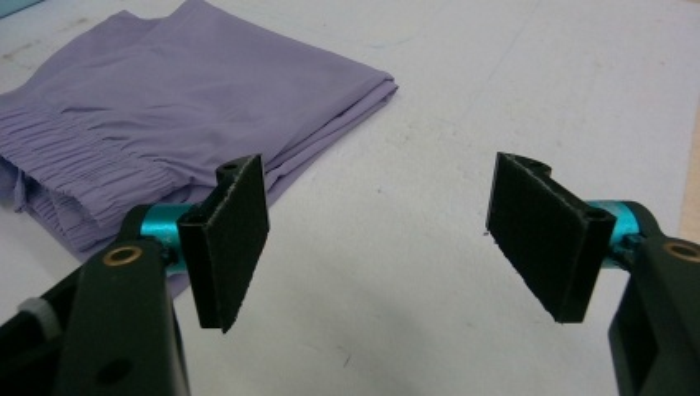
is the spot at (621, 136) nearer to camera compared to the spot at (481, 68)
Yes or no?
yes
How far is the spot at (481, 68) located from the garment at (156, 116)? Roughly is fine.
About 9 inches apart.
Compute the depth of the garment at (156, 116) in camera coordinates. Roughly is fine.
About 8 inches.
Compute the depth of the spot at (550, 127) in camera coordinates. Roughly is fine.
The camera is 9 inches from the spot at (550, 127).
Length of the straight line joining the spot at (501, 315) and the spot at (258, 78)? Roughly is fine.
approx 8 inches
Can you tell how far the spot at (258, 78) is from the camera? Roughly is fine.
It's roughly 10 inches from the lens.
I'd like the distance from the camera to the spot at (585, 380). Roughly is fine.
Somewhere near 5 inches.
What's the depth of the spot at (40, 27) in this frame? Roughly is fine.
Close to 13 inches.
